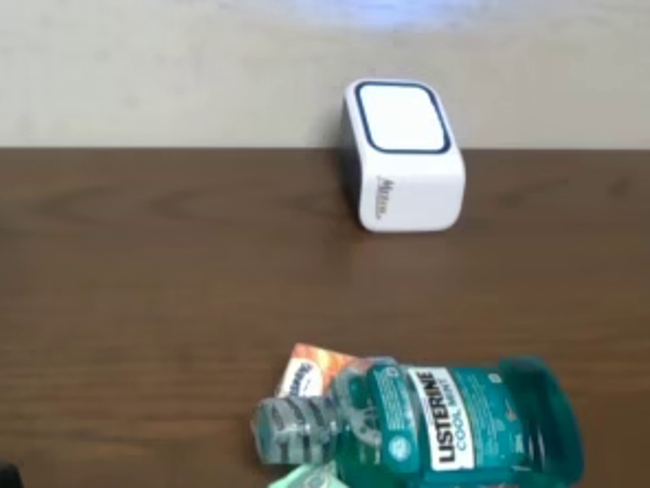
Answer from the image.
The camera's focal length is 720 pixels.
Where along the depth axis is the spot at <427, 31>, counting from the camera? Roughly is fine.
65 cm

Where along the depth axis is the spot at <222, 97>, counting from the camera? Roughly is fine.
65 cm

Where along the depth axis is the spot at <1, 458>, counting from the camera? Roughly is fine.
37 cm

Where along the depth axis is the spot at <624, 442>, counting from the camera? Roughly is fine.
42 cm

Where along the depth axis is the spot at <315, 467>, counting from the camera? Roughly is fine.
36 cm

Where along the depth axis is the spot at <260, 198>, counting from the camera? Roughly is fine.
61 cm

